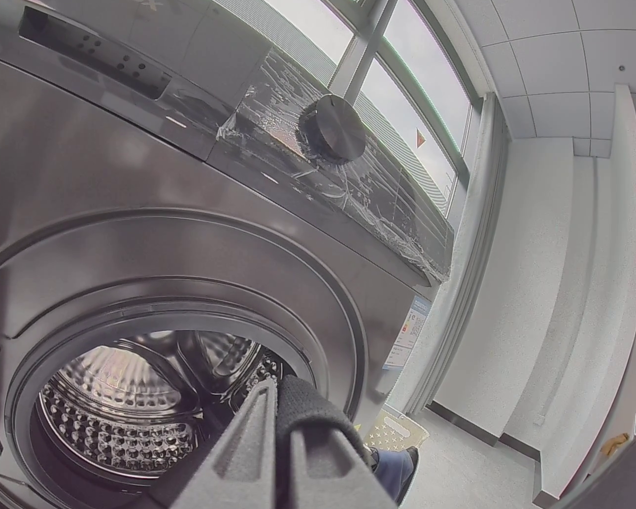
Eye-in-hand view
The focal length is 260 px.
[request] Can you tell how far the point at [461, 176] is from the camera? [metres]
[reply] 1.967
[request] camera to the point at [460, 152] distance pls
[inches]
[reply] 78.9
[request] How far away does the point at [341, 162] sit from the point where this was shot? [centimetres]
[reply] 21.2
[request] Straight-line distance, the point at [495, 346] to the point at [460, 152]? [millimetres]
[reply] 1613
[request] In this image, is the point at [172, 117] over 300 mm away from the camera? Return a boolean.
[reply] false
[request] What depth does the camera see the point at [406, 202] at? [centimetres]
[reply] 29.2
